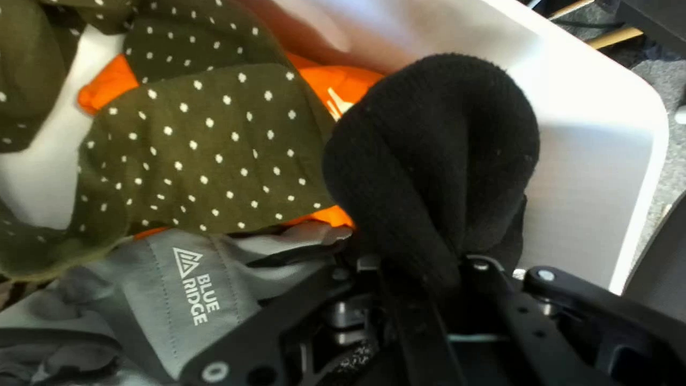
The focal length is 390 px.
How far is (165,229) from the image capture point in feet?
0.738

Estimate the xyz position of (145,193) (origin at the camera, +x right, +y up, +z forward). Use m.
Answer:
(-0.104, 0.001, 0.206)

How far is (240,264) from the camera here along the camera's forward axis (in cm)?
23.1

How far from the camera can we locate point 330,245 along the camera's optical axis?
24.4cm

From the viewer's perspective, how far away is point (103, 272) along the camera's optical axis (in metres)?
0.200

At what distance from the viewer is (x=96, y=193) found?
0.625ft

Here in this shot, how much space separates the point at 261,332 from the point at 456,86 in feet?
0.291

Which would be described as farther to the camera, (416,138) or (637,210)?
(637,210)

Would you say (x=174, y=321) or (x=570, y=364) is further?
(x=174, y=321)

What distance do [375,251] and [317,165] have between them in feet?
0.292

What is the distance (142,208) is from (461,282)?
16.9 centimetres

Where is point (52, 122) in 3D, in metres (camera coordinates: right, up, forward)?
(-0.169, 0.042, 0.228)

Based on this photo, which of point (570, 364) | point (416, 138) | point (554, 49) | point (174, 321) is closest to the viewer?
point (570, 364)

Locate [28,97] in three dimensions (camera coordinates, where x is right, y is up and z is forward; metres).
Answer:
(-0.170, 0.053, 0.211)

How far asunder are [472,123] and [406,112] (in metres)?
0.026

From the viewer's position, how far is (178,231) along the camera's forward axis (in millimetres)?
226

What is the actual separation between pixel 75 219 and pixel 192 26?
0.112m

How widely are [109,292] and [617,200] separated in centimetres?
24.7

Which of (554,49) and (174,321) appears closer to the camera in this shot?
(554,49)

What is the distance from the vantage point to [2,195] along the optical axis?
0.224 m

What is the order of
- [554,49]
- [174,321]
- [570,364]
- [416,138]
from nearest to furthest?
[570,364] < [416,138] < [554,49] < [174,321]

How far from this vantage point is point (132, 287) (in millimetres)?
200

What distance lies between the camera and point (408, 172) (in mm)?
121
